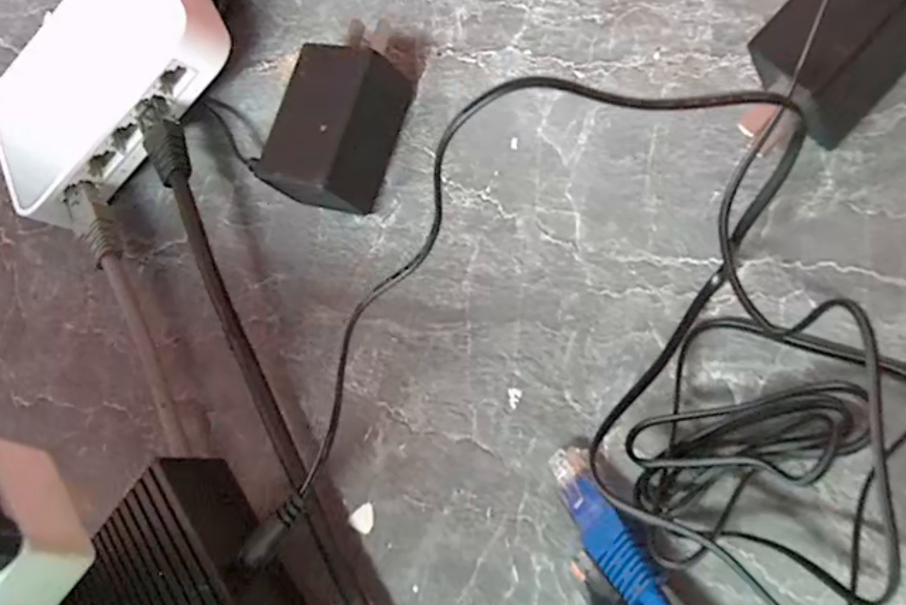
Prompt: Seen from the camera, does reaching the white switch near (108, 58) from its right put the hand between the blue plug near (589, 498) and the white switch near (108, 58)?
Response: yes

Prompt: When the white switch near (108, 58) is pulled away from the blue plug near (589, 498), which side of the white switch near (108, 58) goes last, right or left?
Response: right

